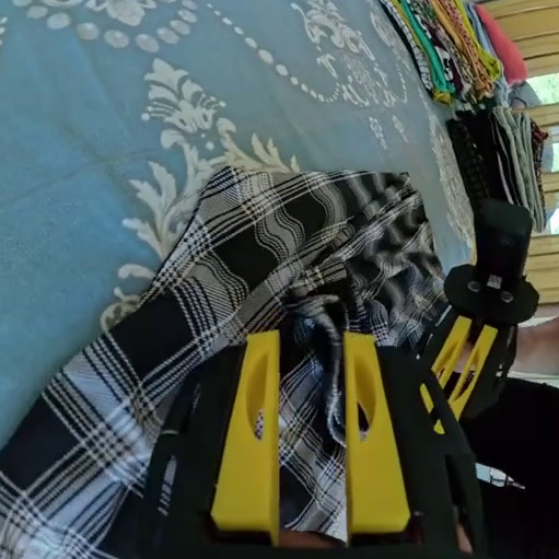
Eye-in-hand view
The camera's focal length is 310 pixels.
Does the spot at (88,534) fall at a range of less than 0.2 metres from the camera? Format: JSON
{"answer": true}

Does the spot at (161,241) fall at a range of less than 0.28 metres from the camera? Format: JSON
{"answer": true}

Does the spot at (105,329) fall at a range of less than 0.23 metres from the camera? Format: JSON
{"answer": true}

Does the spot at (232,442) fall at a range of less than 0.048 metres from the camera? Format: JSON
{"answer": false}

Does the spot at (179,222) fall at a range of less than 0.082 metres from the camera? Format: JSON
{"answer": false}

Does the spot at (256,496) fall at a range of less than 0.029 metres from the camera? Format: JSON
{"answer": false}

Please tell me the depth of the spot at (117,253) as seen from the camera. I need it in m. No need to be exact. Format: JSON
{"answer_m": 0.15}

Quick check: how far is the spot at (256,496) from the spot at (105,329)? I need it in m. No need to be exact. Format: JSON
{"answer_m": 0.11}

